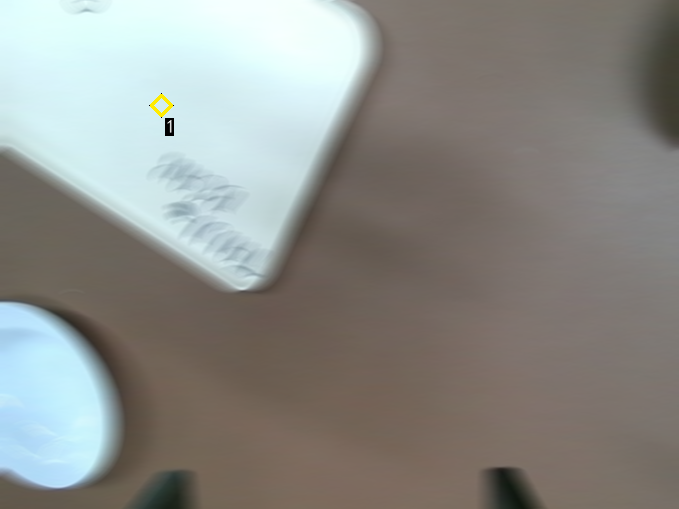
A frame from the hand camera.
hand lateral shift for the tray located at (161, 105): Left: 18.2 centimeters
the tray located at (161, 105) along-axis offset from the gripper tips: 32.9 centimeters
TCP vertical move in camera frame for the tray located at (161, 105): Up
